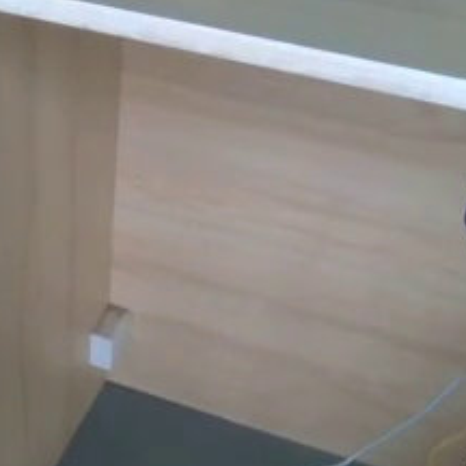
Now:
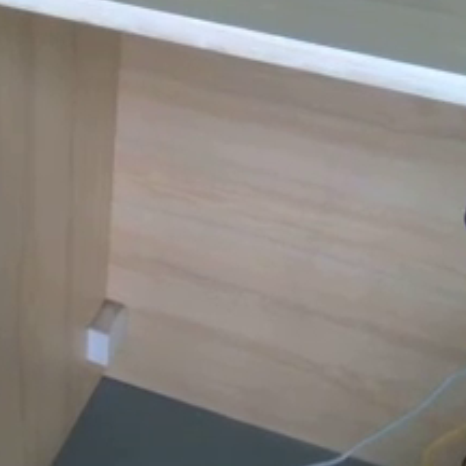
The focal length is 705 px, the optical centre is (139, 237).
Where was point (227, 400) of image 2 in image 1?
[230, 404]
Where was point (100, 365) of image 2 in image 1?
[103, 370]
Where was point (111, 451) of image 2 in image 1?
[114, 456]
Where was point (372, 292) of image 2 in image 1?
[374, 295]
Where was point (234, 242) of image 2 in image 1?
[236, 246]
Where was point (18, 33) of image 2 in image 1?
[20, 39]
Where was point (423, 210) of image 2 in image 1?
[426, 213]
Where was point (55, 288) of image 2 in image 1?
[57, 292]
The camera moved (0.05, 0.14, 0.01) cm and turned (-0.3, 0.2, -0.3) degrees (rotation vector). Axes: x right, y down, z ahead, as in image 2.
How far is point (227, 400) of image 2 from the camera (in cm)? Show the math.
Same point in image 1: (230, 404)
Lens distortion: small
With the camera's turn undone = (230, 404) rotated by (0.3, -0.2, 0.3) degrees = (227, 401)
Parallax in y = 401 − 400 = 1 px, too small to triangulate
Depth ≈ 133.1 cm
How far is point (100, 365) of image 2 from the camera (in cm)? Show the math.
Same point in image 1: (103, 370)
Lens distortion: small
With the camera's turn undone = (103, 370) rotated by (0.3, -0.2, 0.3) degrees = (100, 366)
Parallax in y = 366 − 365 = 1 px, too small to triangulate
Depth ≈ 134.4 cm
